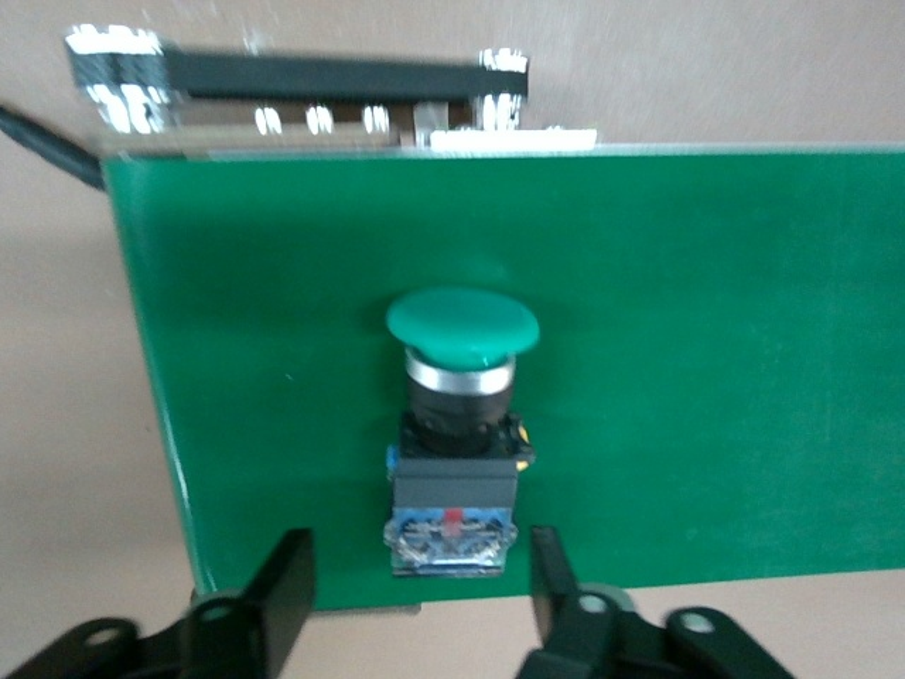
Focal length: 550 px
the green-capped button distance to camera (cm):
14.2
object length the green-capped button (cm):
4.0
